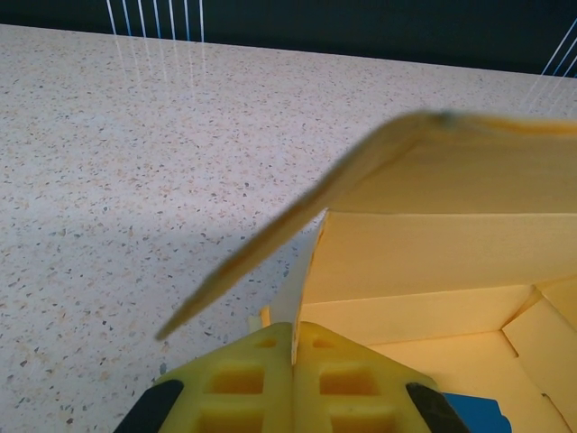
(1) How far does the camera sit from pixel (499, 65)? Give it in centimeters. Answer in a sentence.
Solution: Along the camera's viewing axis, pixel (499, 65) is 51.6 cm out.
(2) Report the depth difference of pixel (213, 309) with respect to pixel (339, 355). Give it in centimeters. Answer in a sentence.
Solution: Compared with pixel (339, 355), pixel (213, 309) is farther from the lens by 12.1 cm.
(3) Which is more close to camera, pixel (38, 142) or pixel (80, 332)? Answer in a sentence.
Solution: Of pixel (38, 142) and pixel (80, 332), nearest the camera position is pixel (80, 332).
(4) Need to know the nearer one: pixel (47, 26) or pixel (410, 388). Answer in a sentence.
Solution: Of the two, pixel (47, 26) and pixel (410, 388), the one nearest the camera is pixel (410, 388).
